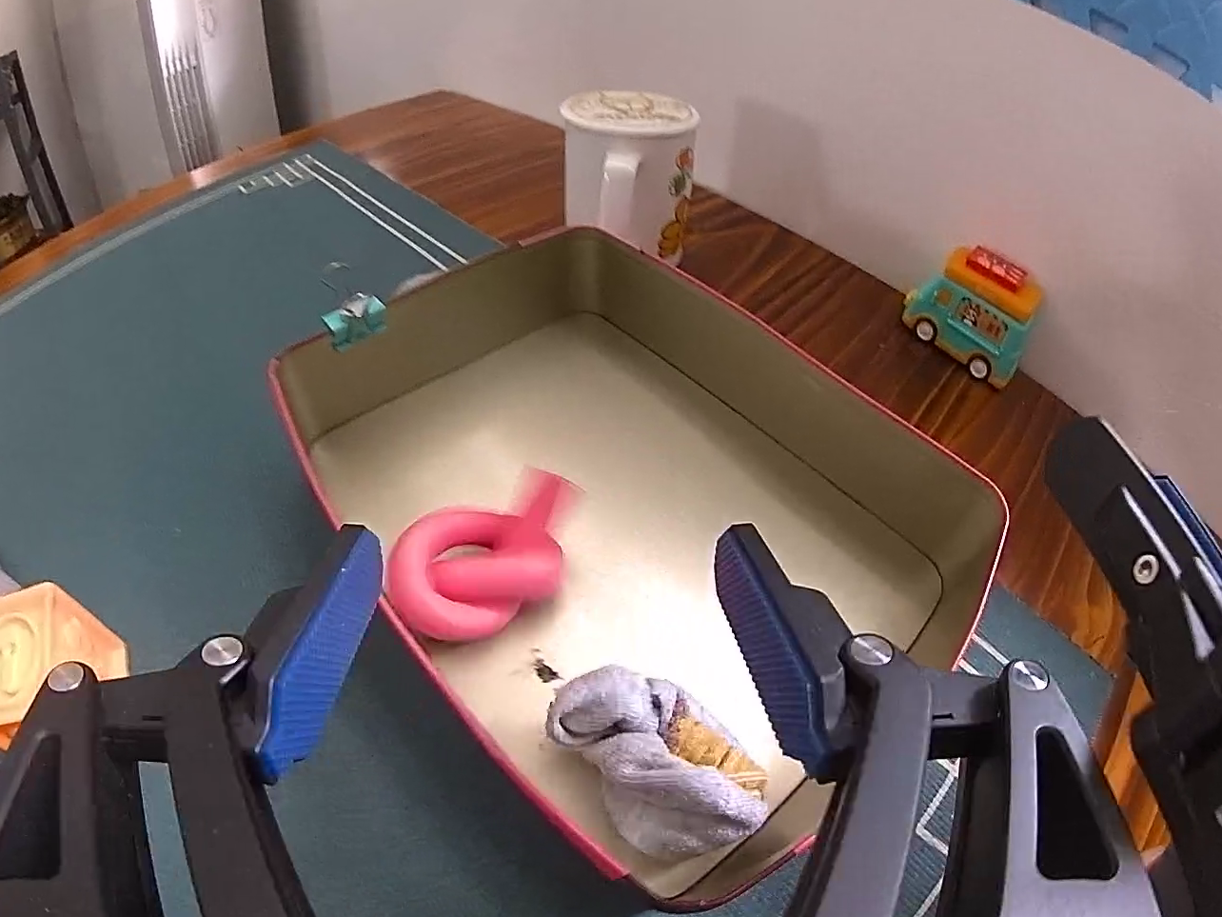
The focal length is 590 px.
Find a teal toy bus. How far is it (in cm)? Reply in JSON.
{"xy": [973, 328], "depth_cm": 28.3}
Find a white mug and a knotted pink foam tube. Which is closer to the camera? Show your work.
White mug: at (630, 170), depth ≈ 29.6 cm
Knotted pink foam tube: at (478, 580), depth ≈ 18.3 cm
Compare the depths: 18.3 < 29.6
Answer: knotted pink foam tube
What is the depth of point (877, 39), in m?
0.287
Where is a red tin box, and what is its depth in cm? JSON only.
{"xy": [911, 442], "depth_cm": 18.4}
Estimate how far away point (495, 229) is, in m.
0.415
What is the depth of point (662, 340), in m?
0.288
